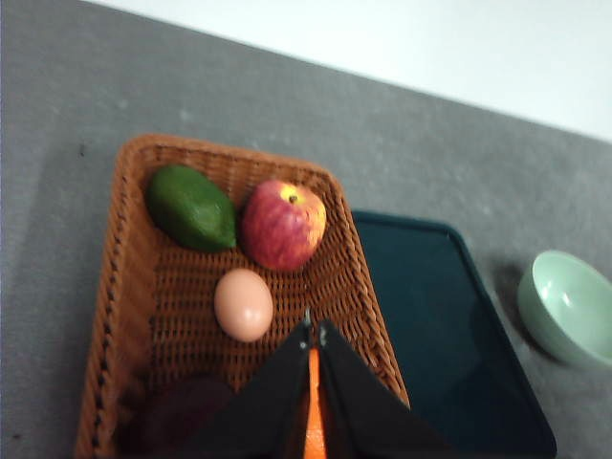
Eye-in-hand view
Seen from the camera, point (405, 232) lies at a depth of 0.508 m.
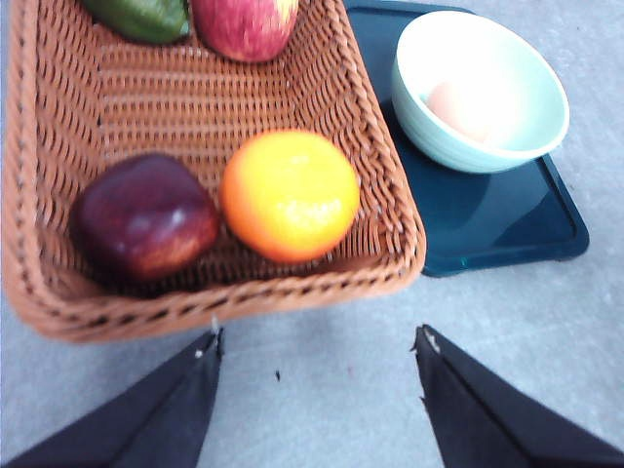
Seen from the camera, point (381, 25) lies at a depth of 0.411 m.
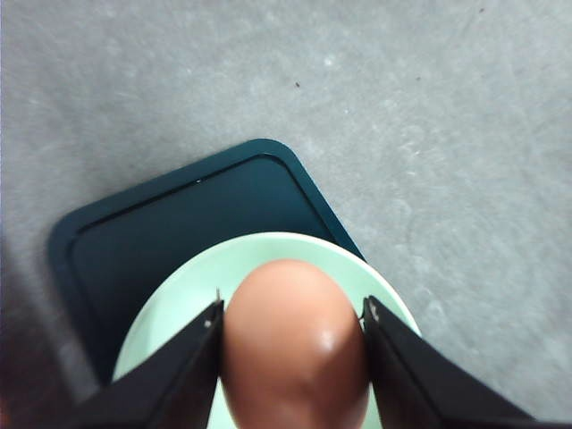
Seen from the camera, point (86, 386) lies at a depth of 0.210 m.
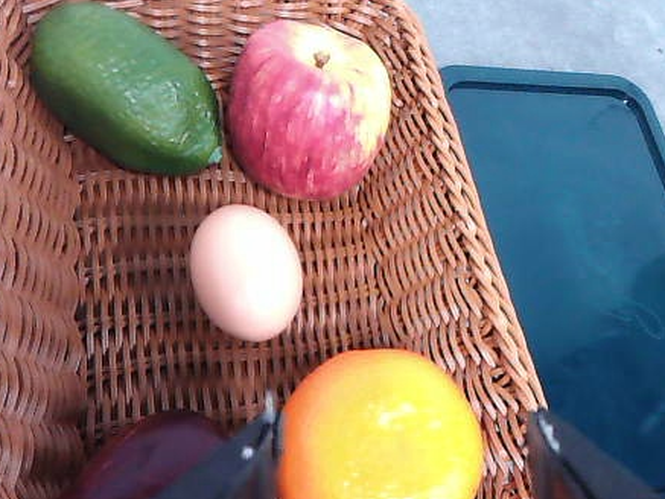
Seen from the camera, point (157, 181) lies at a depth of 0.327 m.
